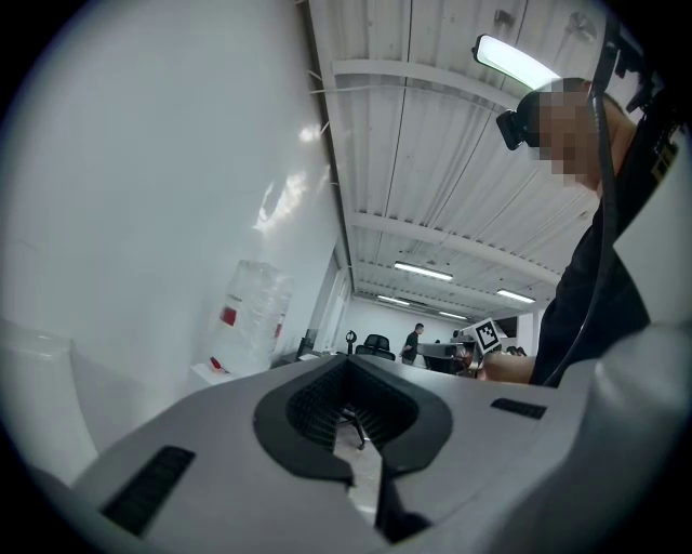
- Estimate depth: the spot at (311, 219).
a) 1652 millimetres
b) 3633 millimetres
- a
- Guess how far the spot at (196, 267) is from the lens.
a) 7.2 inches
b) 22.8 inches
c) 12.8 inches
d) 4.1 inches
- b
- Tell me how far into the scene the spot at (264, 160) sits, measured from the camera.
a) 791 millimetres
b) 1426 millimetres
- a
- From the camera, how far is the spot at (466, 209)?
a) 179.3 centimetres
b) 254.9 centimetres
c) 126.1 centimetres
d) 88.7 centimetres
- a
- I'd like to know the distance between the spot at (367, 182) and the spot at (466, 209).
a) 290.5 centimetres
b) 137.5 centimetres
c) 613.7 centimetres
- b
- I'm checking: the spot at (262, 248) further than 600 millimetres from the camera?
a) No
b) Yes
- b
